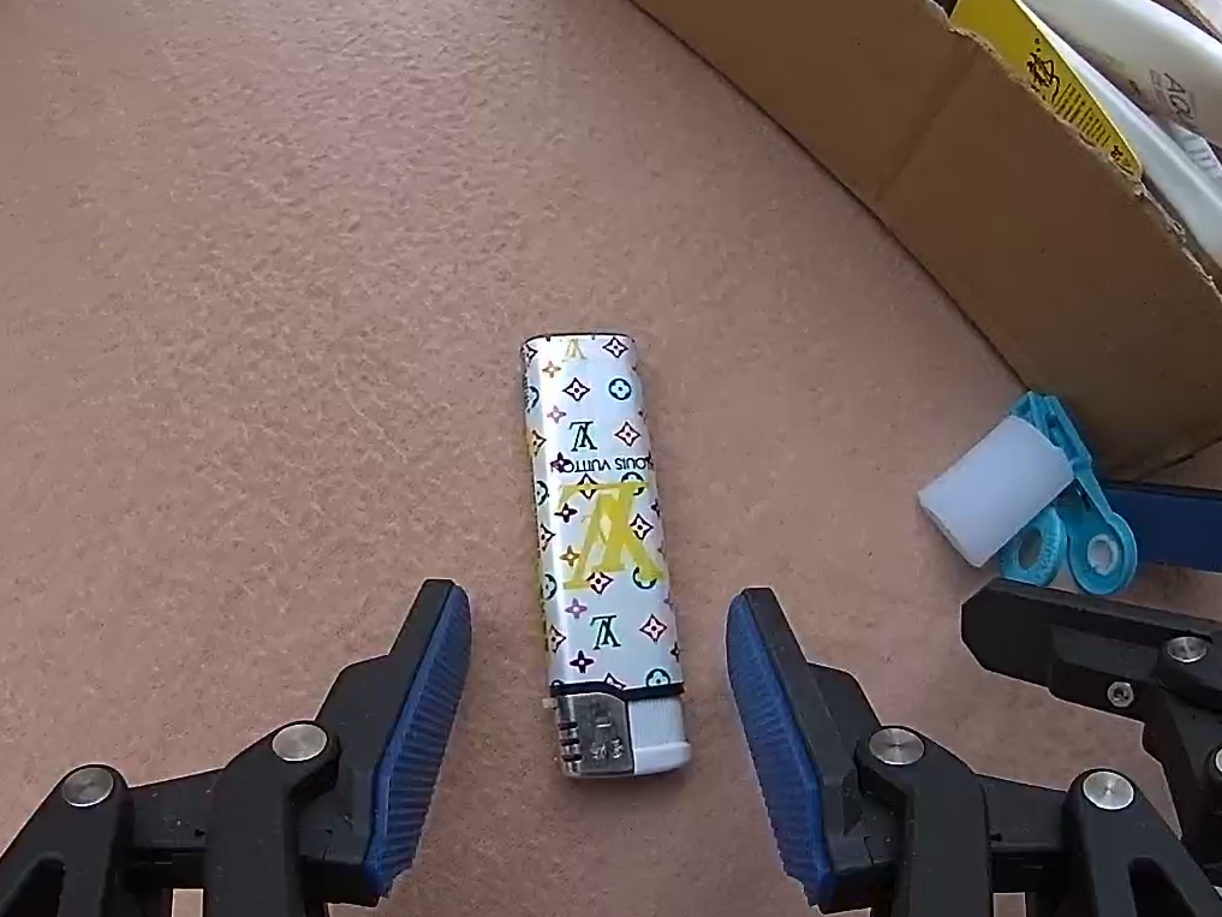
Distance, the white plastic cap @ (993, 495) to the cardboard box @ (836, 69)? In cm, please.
10.5cm

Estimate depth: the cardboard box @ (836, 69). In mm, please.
158mm

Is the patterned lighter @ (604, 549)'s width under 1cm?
no

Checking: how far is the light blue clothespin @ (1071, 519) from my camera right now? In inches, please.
5.9in

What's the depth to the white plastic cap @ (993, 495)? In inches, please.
5.6in

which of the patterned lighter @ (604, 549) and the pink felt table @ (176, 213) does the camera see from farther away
the pink felt table

